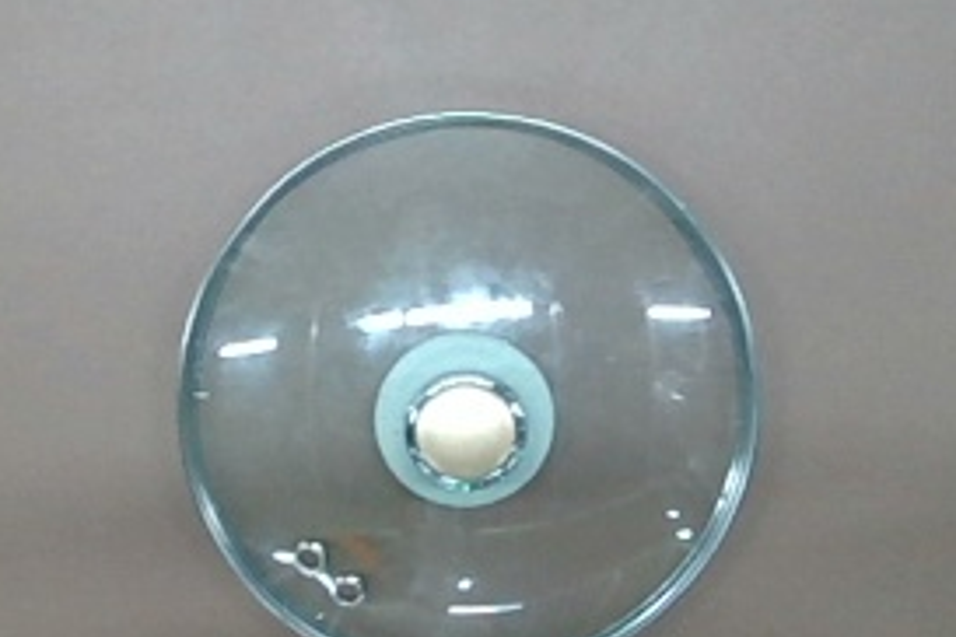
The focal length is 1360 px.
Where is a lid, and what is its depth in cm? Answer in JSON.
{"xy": [470, 418], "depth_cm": 52.1}
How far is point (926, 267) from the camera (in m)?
0.55
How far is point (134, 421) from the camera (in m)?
0.58
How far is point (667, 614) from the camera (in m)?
0.57
